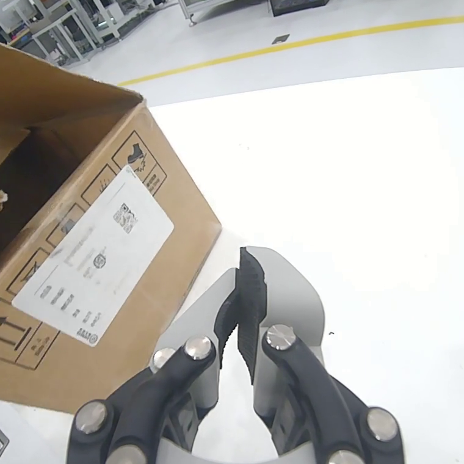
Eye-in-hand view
Left or right: which way does the socket travel to reach the white label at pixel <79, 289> in this shot? right
The white label doesn't move. Which direction in the frame, up or down, does the socket have to travel to reach it? up
In the image, is the box at pixel <41, 345> down or up with respect to the socket? up
Relative to the white label, is the socket closer to or farther from the camera? farther
To end up at the socket, does the box at pixel <41, 345> have to move farther from the camera or closer to it? farther
